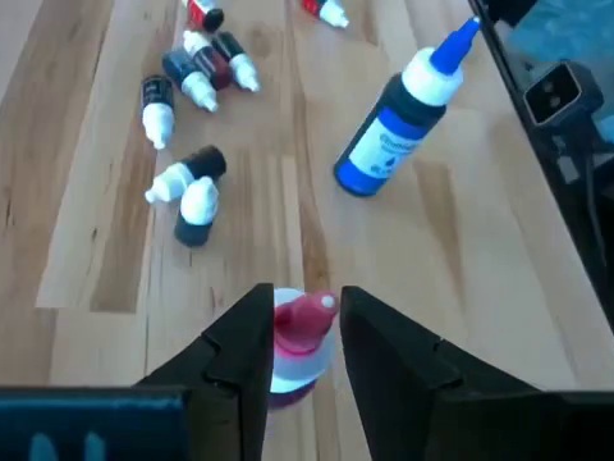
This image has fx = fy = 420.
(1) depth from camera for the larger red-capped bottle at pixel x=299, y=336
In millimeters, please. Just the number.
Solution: 112
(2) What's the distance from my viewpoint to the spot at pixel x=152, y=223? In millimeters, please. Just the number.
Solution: 222
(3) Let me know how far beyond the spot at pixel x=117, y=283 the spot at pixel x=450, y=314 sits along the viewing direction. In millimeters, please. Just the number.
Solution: 64
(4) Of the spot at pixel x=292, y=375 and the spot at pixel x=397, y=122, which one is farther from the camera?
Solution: spot at pixel x=397, y=122
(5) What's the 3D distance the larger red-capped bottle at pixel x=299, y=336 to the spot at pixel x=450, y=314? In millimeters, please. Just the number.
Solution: 179
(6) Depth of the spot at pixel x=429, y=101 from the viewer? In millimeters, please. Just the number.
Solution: 217
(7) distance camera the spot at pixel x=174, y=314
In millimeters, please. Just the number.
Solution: 203
